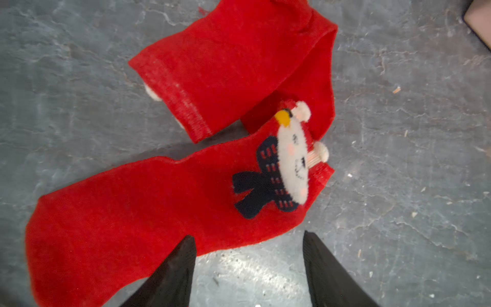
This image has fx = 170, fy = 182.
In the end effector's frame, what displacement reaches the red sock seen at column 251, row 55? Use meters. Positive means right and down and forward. [0.003, -0.088, 0.077]
